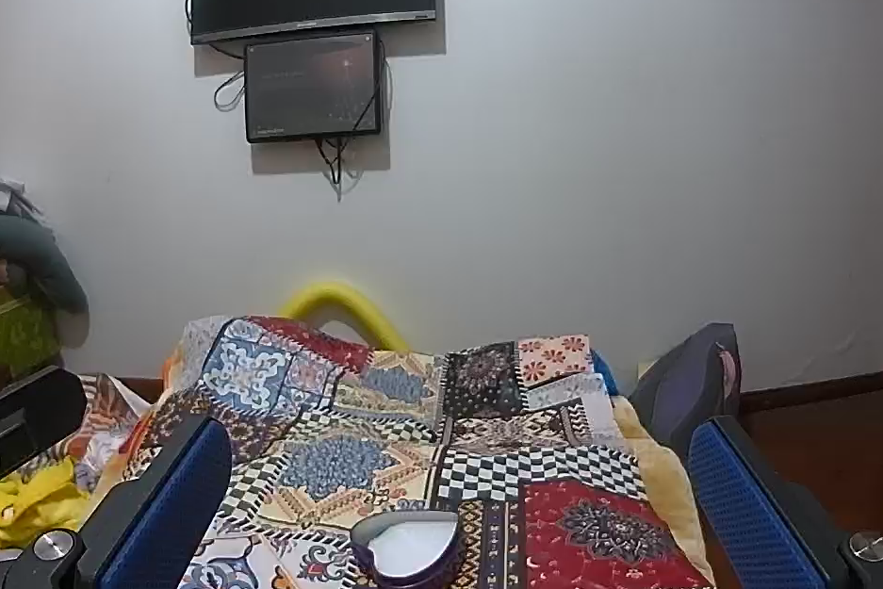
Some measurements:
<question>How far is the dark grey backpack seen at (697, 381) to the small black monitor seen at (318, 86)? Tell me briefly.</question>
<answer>Estimated: 1345 millimetres.</answer>
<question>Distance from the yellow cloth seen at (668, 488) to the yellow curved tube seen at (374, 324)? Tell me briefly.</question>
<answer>Just about 1174 millimetres.</answer>
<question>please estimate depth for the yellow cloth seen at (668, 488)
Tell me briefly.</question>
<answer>Looks like 660 millimetres.</answer>
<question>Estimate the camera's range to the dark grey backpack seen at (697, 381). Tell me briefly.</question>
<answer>Looks like 1515 millimetres.</answer>
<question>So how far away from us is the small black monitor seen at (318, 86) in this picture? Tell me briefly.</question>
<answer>Roughly 1538 millimetres from the viewpoint.</answer>
